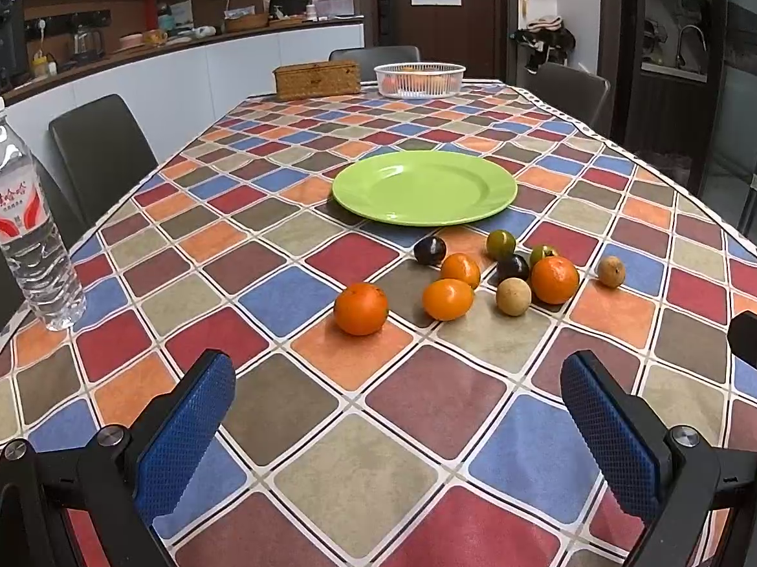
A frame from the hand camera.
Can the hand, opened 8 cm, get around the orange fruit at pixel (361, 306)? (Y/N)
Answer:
Y
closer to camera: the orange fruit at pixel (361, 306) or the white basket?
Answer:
The orange fruit
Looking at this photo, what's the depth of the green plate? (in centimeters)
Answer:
About 49.6 cm
